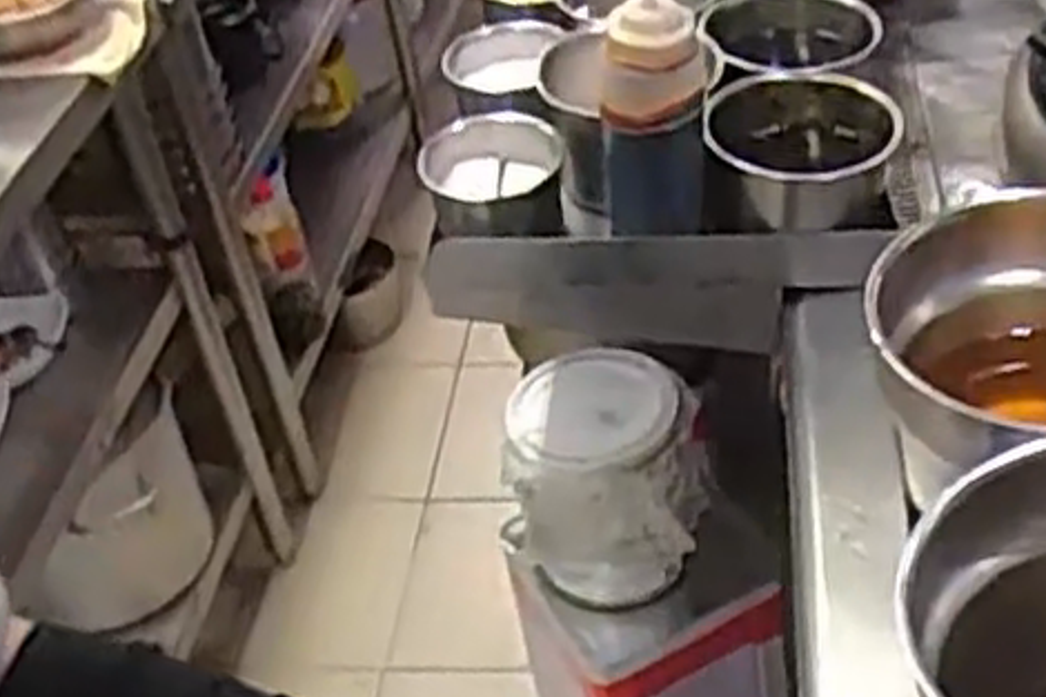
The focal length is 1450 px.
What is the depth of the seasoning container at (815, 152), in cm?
118.2
